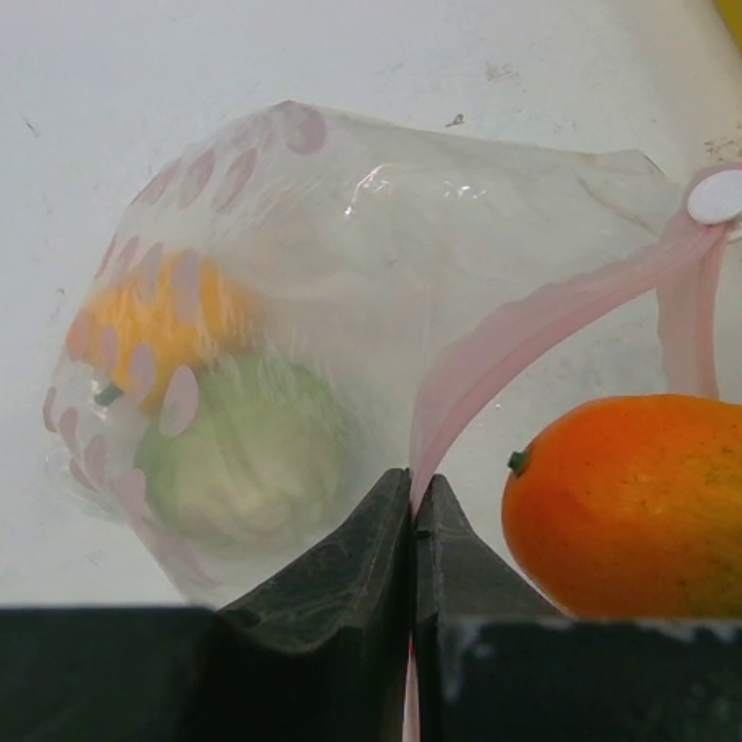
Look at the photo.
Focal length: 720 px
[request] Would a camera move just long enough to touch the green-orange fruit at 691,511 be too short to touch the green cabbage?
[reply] yes
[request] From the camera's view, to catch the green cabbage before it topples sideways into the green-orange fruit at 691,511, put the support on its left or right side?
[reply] right
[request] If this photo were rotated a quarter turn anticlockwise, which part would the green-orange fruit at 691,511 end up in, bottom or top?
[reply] top
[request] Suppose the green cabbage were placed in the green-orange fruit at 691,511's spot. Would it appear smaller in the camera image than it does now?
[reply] no
